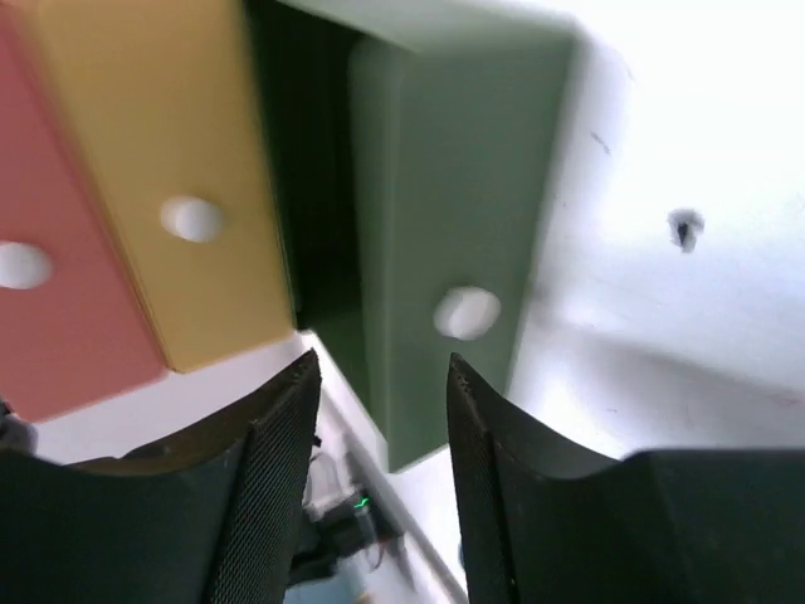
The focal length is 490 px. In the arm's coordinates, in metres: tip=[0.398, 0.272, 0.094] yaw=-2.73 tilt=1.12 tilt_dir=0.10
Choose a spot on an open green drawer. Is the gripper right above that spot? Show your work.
Open green drawer: pixel (440, 189)
Going straight down, the gripper lands at: (588, 297)
Offset right in the picture ≈ -0.021 m
Offset up in the picture ≈ 0.043 m
Picture right, in the arm's axes = (cos(yaw), sin(yaw)) = (cos(-2.73), sin(-2.73)) = (-0.916, -0.400)
Picture up, in the arm's axes = (-sin(yaw), cos(yaw)) = (0.400, -0.916)
Move = offset right × picture right + offset up × picture up = -0.021 × (-0.916, -0.400) + 0.043 × (0.400, -0.916) = (0.036, -0.031) m
New position = tip + move = (0.398, 0.272) + (0.036, -0.031) = (0.434, 0.241) m
Length of the move = √(0.036² + (-0.031)²) = 0.048 m
Lined up (within 0.02 m)? 0.048 ≥ 0.02, so no
